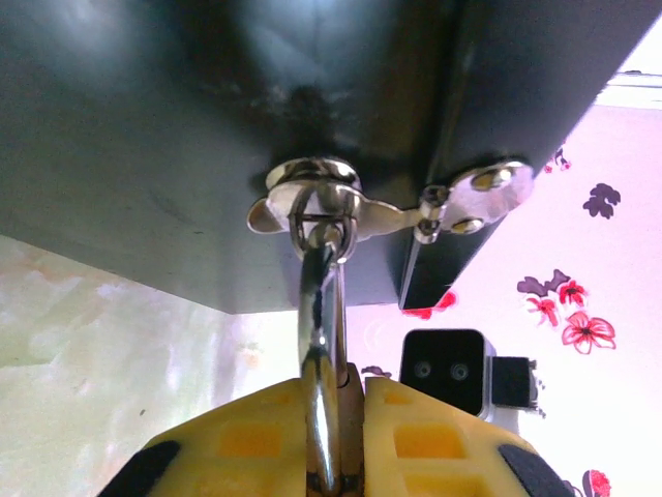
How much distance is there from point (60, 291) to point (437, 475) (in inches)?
5.06

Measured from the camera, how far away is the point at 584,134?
632mm

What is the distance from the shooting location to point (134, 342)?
0.174 meters

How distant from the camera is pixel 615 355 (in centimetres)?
54.7

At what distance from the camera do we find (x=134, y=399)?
0.180 metres

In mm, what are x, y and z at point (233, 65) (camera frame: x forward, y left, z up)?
(52, 13, 24)

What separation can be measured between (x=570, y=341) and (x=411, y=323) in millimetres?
219

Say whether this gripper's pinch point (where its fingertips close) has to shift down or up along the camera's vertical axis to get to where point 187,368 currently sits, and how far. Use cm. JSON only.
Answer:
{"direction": "down", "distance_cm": 3.7}

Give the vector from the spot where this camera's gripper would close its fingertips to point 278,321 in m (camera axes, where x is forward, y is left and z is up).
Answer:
(0.295, 0.051, -0.040)

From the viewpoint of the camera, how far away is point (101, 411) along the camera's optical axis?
160 millimetres

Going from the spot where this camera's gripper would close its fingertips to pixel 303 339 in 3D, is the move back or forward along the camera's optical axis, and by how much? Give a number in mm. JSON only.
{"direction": "back", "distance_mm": 29}

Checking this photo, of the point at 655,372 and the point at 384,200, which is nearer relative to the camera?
the point at 384,200

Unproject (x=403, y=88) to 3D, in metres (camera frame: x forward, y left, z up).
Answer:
(0.054, -0.010, 0.021)

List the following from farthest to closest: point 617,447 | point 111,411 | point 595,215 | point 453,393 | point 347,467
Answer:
point 595,215, point 617,447, point 453,393, point 111,411, point 347,467

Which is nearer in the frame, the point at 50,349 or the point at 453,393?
the point at 50,349

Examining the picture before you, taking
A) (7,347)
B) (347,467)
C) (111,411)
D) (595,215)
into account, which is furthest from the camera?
(595,215)

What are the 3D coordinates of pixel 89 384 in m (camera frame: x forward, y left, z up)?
(0.151, 0.090, -0.051)

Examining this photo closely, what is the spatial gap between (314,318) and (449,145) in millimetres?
34

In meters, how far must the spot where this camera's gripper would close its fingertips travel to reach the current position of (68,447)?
0.115

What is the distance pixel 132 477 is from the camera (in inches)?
2.20

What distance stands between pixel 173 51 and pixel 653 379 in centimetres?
68.8

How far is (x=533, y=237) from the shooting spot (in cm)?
60.2

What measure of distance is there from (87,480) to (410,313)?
484 millimetres

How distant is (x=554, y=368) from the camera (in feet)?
1.812

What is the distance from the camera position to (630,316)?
0.558m

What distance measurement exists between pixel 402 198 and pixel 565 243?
61.2 cm
